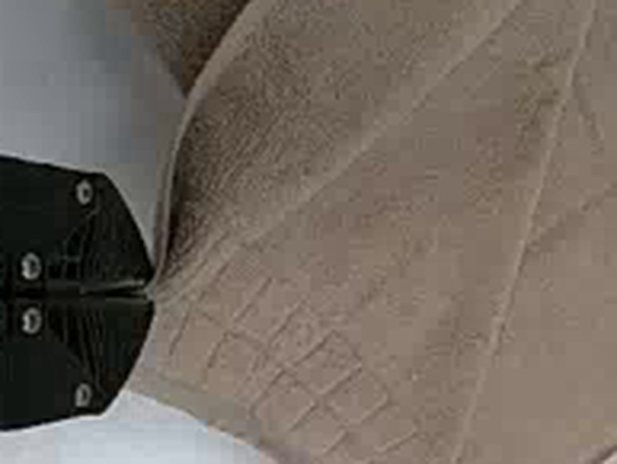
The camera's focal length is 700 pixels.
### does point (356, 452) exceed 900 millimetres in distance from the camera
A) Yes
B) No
B

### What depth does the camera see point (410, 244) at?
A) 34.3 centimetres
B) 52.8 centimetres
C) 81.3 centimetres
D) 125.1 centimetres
A

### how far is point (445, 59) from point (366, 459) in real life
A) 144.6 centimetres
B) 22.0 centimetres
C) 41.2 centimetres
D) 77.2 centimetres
B

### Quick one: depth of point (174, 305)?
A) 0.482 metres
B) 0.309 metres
B

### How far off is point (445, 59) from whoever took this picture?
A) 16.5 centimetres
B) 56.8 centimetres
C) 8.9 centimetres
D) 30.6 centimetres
D

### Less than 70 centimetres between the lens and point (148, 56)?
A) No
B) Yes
B

